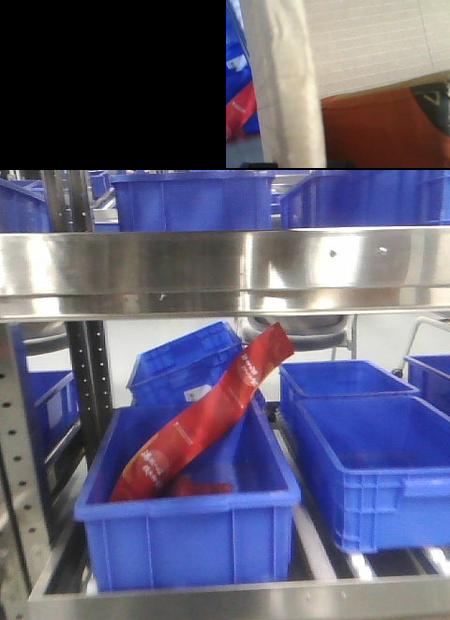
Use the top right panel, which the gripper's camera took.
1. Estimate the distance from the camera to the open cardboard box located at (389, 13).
291 millimetres
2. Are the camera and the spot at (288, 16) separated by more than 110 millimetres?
no
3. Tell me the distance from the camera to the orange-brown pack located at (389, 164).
149 millimetres
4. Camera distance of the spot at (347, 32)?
275 millimetres
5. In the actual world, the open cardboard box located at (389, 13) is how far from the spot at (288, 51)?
226 millimetres
